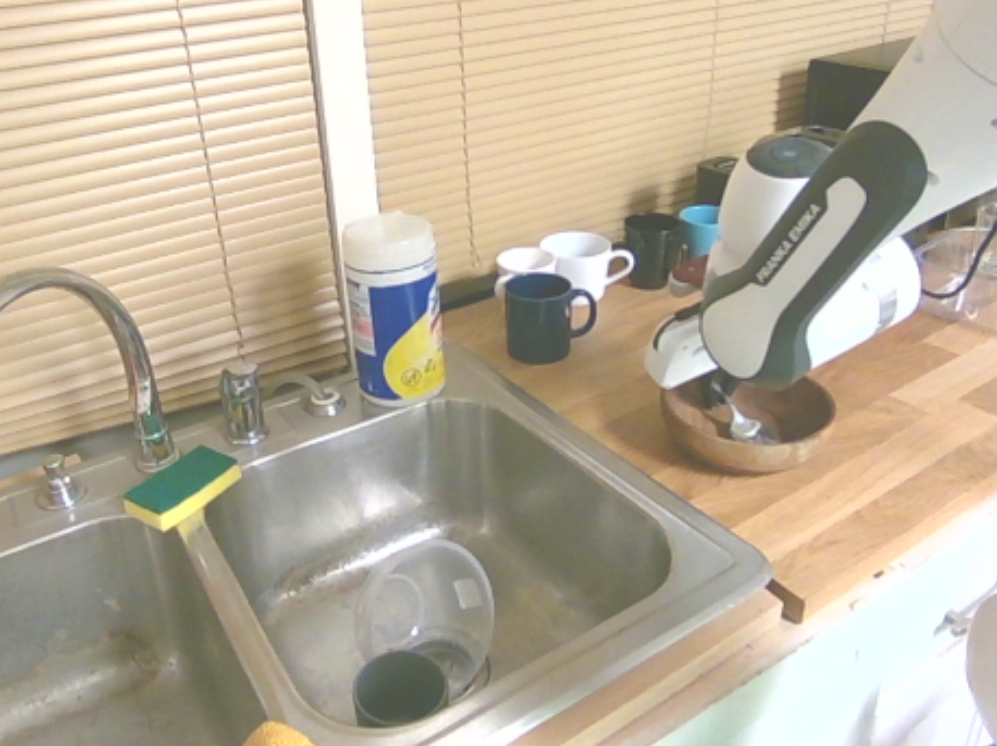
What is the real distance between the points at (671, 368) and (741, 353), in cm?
17.3
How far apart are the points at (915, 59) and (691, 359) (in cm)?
38.1
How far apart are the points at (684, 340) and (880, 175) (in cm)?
31.1
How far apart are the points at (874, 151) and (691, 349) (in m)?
0.329
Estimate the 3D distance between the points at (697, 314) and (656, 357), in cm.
6.1
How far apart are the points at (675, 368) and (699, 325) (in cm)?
4.9
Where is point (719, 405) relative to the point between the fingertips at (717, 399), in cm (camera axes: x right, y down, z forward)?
-0.3, 0.5, -1.4
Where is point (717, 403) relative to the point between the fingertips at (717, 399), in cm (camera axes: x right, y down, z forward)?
-0.6, 0.2, -1.7
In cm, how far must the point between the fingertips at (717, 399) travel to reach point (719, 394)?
3.4
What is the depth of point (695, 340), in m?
0.814
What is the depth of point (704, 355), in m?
0.840
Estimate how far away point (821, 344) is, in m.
0.644
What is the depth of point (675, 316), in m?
0.805
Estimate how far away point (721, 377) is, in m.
0.901
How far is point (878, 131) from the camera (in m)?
0.524
